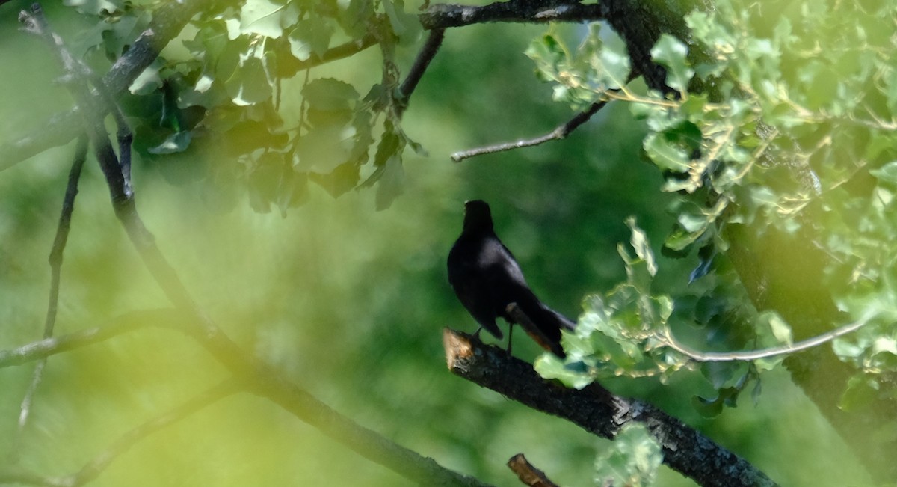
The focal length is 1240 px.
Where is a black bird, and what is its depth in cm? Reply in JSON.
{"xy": [498, 284], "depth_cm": 126.5}
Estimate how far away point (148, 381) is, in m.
1.630
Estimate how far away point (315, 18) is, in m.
1.008
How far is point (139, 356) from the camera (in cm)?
167.5
